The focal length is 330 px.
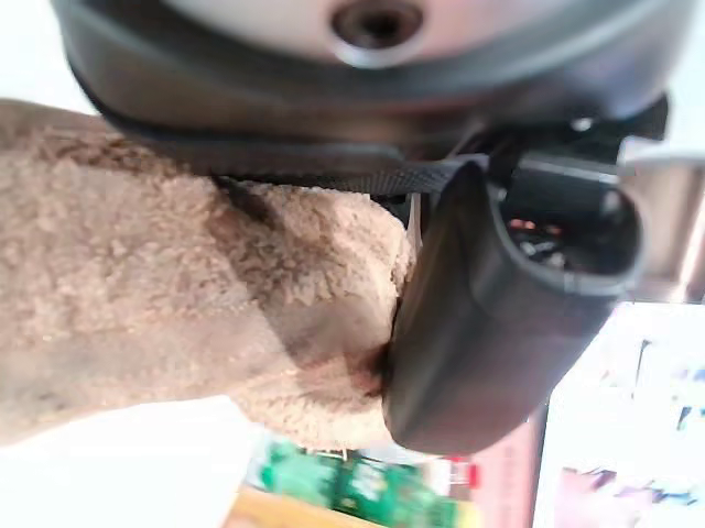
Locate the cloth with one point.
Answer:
[187, 297]

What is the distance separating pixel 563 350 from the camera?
0.065m

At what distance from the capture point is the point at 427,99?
5.1 cm

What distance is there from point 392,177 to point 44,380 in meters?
0.098

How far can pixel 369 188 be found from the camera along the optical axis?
0.078m

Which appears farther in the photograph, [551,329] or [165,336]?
[165,336]

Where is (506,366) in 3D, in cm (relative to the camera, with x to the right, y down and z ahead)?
(2.9, 1.8, 7.0)

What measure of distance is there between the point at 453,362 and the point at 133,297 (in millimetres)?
80

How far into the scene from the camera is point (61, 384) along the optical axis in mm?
85

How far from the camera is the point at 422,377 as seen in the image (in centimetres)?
7.9

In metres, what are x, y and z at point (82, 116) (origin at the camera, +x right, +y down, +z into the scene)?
(-0.068, -0.040, 0.079)

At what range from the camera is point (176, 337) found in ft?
0.292

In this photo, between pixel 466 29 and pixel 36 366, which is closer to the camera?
pixel 466 29

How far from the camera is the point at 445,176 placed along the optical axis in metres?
0.073

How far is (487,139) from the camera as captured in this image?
0.060m

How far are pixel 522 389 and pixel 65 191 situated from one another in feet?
0.384

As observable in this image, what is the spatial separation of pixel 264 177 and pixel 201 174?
0.015 m
